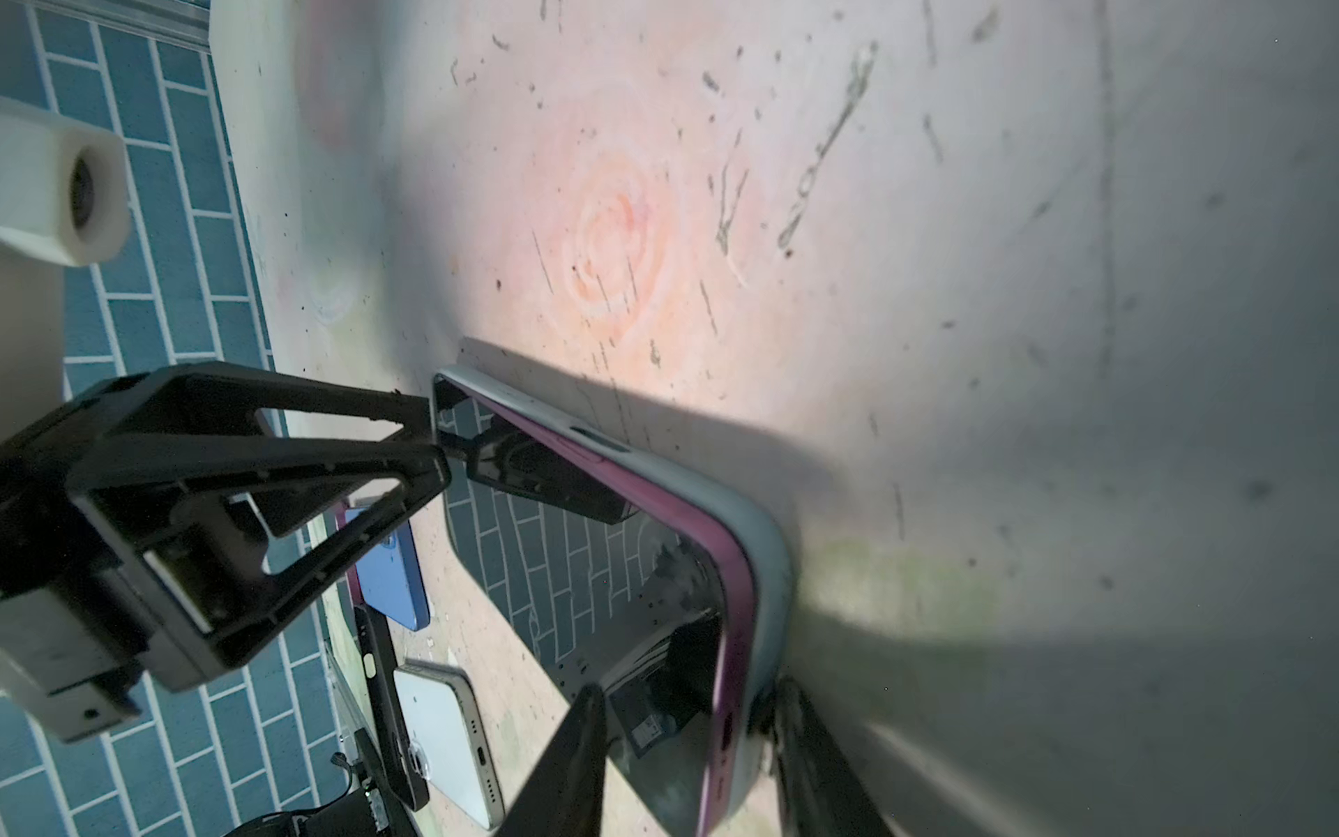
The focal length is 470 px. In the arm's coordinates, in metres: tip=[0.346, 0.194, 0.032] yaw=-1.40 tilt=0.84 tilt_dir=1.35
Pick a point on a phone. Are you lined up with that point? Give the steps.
Phone: at (634, 570)
Going straight down, the gripper lands at: (691, 697)
Error right in the image ≈ -0.021 m
Error up in the image ≈ 0.018 m
Image right, in the arm's axes = (cos(yaw), sin(yaw)) = (cos(-1.40), sin(-1.40)) = (0.170, -0.985)
Image up, in the arm's axes = (-sin(yaw), cos(yaw)) = (0.985, 0.170)
Move = error right · image right + error up · image up = -0.021 · (0.170, -0.985) + 0.018 · (0.985, 0.170) = (0.014, 0.024) m
Goal = tip + move = (0.346, 0.194) + (0.014, 0.024) = (0.360, 0.218) m
Distance to move = √(0.014² + 0.024²) = 0.028 m
Lined up (within 0.02 m)? 0.028 ≥ 0.02, so no
